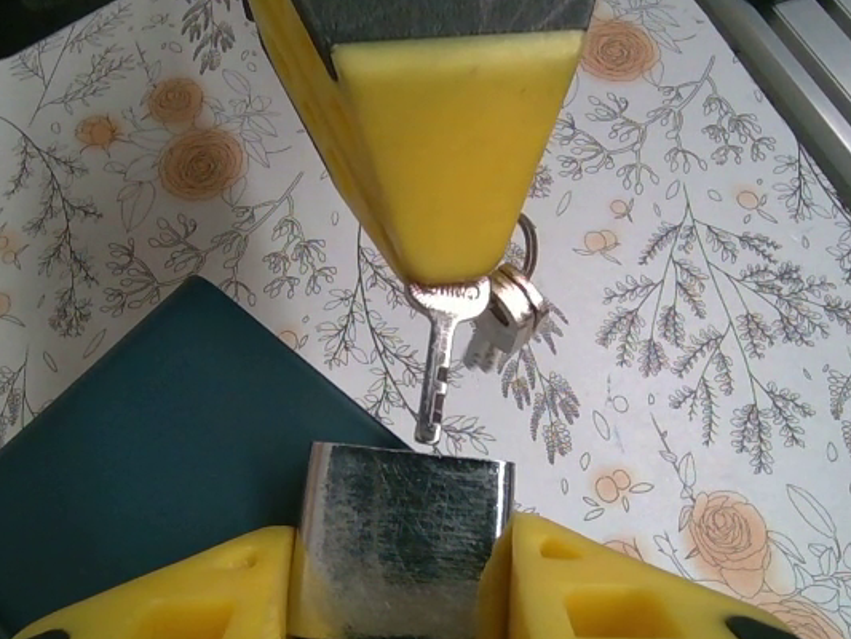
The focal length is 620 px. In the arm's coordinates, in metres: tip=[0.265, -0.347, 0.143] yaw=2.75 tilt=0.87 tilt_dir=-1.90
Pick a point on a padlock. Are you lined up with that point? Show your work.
Padlock: pixel (406, 543)
Going straight down, the gripper lands at: (394, 556)
Offset right in the picture ~ 0.003 m
Offset up in the picture ~ 0.001 m
Picture right, in the arm's axes = (cos(yaw), sin(yaw)) = (cos(2.75), sin(2.75)) = (-0.924, 0.382)
Picture up, in the arm's axes = (-sin(yaw), cos(yaw)) = (-0.382, -0.924)
Move = offset right * picture right + offset up * picture up = 0.003 * (-0.924, 0.382) + 0.001 * (-0.382, -0.924) = (-0.003, 0.000) m
Target = tip + move = (0.265, -0.347) + (-0.003, 0.000) = (0.262, -0.347) m
Length of the move = sqrt((-0.003)**2 + 0.000**2) = 0.003 m
Lined up (within 0.02 m)? 0.003 < 0.02, so yes
